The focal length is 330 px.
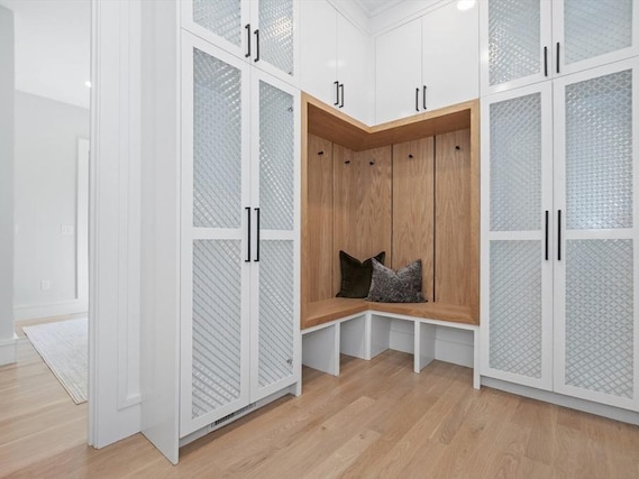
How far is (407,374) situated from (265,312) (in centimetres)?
126

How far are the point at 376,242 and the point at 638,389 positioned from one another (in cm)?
199

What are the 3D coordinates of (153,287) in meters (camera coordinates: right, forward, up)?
(-0.82, 1.66, -0.24)

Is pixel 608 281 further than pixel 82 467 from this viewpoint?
Yes

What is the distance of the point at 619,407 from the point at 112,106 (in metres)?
3.06

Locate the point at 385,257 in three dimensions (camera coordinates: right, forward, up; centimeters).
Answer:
(63, 310, -17)

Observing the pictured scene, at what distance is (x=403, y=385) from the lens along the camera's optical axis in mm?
2272

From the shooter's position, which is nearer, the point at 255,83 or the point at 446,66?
the point at 255,83

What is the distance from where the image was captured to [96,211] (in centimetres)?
163

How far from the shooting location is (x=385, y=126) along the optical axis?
2685mm

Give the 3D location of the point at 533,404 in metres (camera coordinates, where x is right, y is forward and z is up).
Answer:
(1.29, 1.97, -0.99)

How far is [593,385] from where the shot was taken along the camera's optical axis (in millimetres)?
1801

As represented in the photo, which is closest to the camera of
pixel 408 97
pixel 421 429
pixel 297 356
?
pixel 421 429

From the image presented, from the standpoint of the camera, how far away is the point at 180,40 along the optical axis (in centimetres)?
152

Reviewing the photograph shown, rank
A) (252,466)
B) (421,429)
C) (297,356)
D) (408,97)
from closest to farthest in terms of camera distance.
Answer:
(252,466) → (421,429) → (297,356) → (408,97)

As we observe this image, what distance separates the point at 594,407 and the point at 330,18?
9.88ft

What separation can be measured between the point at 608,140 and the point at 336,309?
193cm

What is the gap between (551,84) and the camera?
6.31 ft

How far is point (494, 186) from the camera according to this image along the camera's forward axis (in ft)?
7.08

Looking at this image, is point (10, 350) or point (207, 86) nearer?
point (207, 86)

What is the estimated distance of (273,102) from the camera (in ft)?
6.53

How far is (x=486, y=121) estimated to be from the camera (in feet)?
7.09

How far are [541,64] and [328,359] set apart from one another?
7.80 feet
